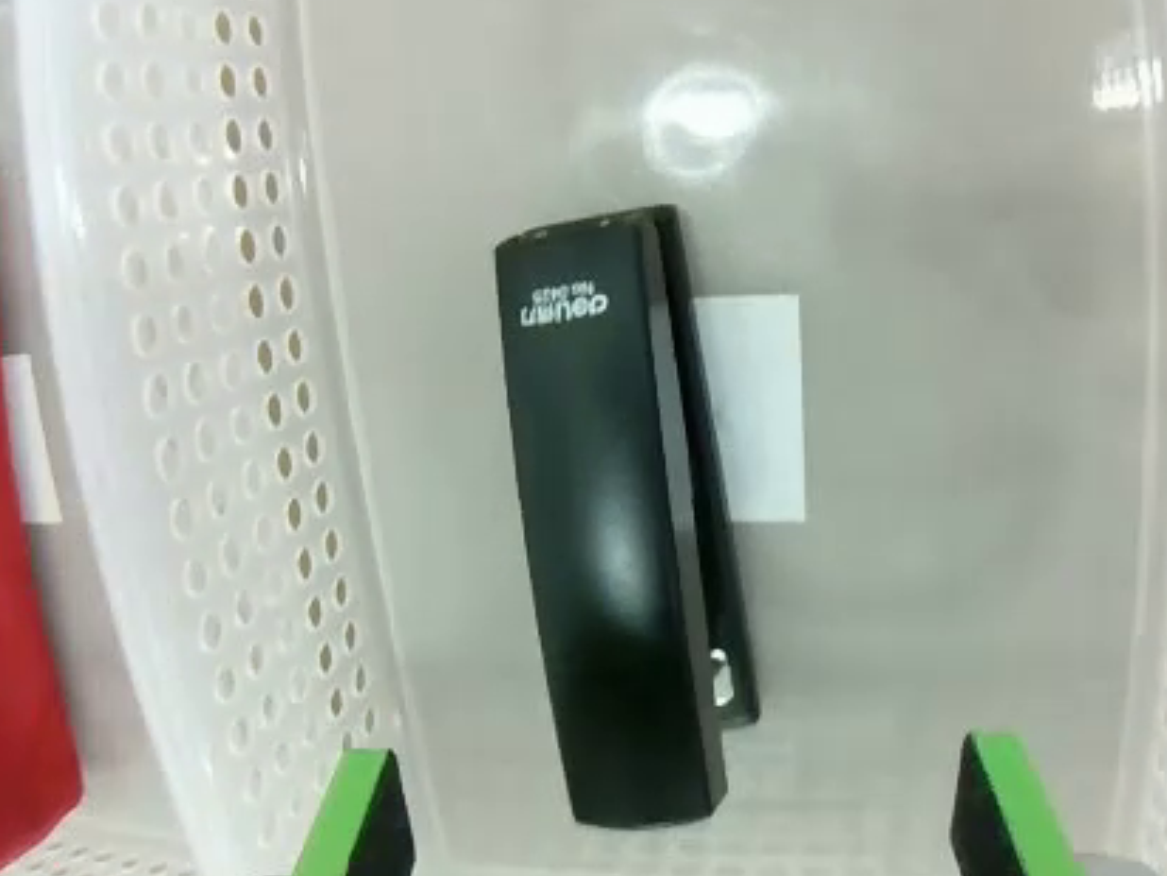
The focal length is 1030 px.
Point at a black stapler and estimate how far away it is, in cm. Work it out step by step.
Position in the image: (624, 548)
Edges: (576, 221), (674, 823)
Size in pixels = √((674 − 576)² + (823 − 221)²) = 610 px
True size ≈ 11.1 cm
Distance from the camera = focal length × true size ÷ size in pixels = 1030 × 11.1 ÷ 610 = 18.7 cm
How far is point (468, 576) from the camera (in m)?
0.24
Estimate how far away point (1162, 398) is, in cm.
19.7
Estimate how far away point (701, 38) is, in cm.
19.7
